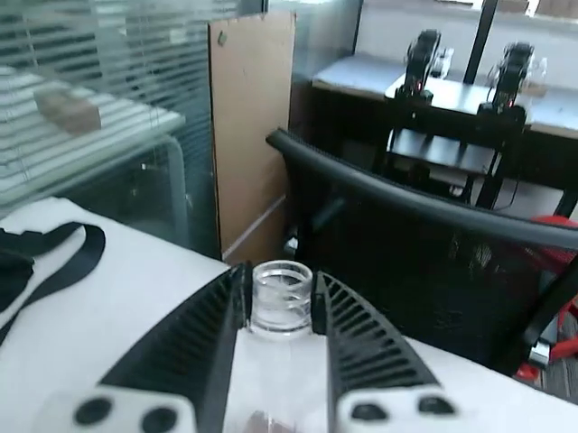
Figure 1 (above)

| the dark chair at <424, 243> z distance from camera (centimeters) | 63.0 |
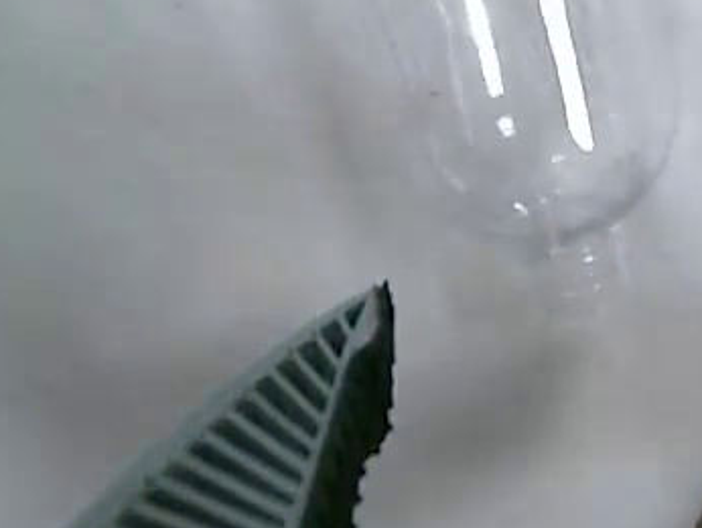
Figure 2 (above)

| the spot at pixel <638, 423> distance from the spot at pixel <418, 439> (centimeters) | 4.4 |
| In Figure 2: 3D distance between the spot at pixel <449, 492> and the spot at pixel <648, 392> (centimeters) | 4.7 |
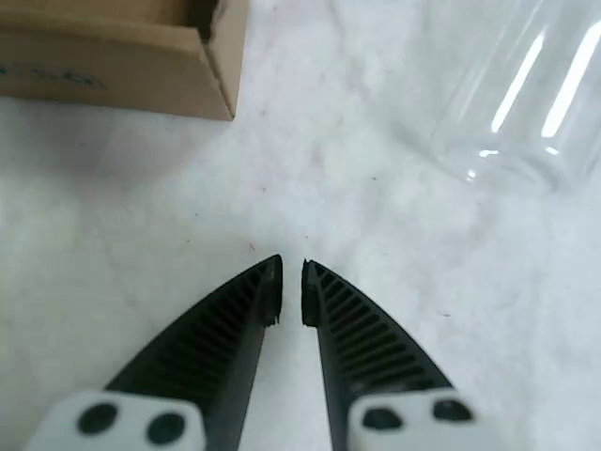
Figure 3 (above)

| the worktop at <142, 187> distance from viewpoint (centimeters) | 14.9 |
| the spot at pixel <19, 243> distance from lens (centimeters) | 14.6 |
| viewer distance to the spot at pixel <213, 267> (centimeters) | 14.6 |
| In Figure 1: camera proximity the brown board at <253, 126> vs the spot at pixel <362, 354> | spot at pixel <362, 354> |
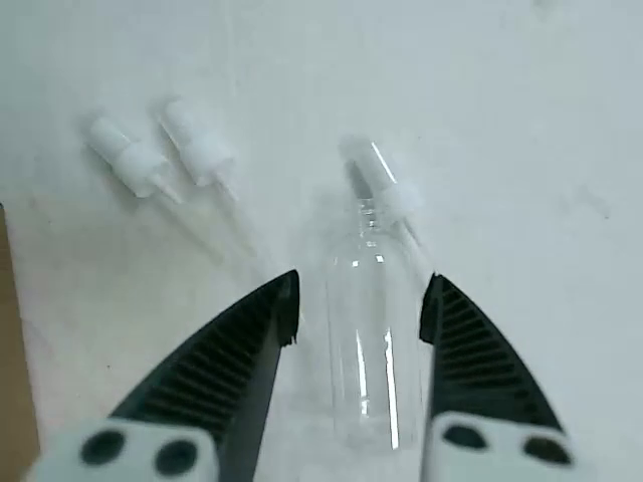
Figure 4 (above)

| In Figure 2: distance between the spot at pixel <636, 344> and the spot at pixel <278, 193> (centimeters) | 7.4 |
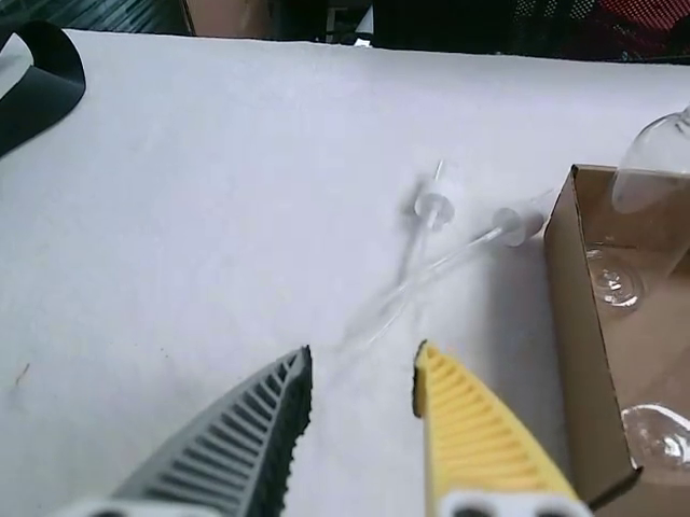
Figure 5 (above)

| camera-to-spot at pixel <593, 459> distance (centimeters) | 17.1 |
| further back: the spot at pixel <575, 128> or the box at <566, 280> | spot at pixel <575, 128> |
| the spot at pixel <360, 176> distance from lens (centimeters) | 28.9 |
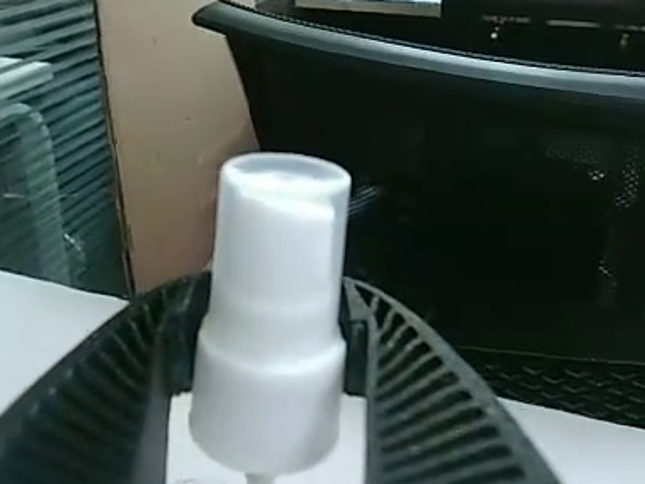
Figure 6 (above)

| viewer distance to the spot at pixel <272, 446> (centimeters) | 13.0 |
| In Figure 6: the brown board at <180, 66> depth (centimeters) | 96.2 |
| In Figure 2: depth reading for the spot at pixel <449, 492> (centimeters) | 19.9 |
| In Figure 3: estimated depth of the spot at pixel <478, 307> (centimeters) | 14.5 |
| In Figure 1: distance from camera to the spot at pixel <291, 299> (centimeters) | 13.9 |
